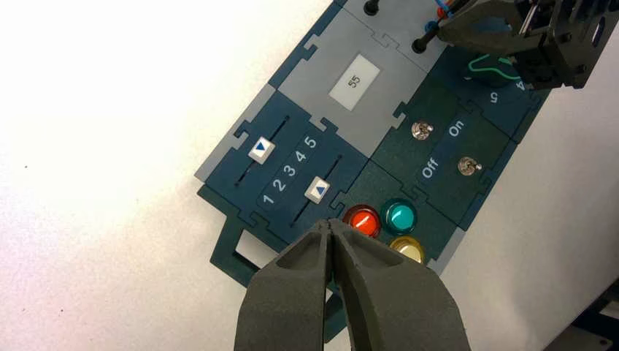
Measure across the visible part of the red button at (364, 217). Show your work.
Actual span ≈ 2.9 cm
Edges: (350, 209), (380, 228)
Apparent span = √((380 − 350)² + (228 − 209)²) = 36 px
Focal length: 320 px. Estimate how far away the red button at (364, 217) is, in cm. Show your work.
Distance from the camera = focal length × actual span / apparent span = 320 × 2.9 / 36 = 25.8 cm
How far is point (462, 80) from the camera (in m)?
0.296
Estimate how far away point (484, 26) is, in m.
0.244
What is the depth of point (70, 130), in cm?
32.7
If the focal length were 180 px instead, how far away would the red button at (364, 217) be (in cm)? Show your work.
Distance from the camera = focal length × actual span / apparent span = 180 × 2.9 / 36 = 14.5 cm
